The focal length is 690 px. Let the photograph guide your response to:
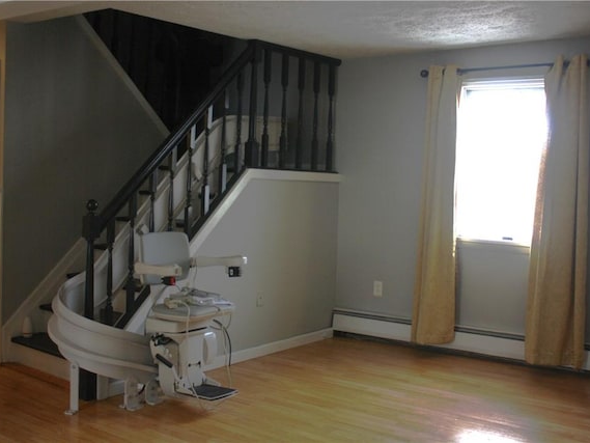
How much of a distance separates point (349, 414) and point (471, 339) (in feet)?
5.55

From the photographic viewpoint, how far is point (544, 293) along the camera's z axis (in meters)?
4.75

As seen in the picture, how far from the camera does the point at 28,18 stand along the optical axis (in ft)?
15.0

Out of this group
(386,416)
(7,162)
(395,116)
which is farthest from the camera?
(395,116)

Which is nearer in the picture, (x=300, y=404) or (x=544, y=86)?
(x=300, y=404)

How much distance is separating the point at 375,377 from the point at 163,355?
5.09ft

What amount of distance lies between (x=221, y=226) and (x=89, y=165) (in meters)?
1.26

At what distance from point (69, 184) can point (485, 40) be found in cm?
319

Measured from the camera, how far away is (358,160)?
582 centimetres

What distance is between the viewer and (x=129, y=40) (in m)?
5.82

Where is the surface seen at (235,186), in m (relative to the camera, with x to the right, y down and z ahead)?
(-0.42, -0.25, 4.93)

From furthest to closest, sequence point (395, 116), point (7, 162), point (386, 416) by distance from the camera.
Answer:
1. point (395, 116)
2. point (7, 162)
3. point (386, 416)

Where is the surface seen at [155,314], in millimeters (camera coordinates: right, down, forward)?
(-771, 514, 3841)

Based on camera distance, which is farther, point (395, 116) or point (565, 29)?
point (395, 116)

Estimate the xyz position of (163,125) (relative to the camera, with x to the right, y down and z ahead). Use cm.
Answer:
(-113, -82, 596)

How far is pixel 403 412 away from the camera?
3956 millimetres

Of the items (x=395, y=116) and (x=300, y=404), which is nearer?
(x=300, y=404)

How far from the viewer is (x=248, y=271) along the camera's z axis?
199 inches

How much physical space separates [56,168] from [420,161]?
9.02ft

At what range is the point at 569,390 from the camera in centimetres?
445

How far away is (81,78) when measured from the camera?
521cm

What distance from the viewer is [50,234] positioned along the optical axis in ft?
16.6

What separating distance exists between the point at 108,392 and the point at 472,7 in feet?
10.1
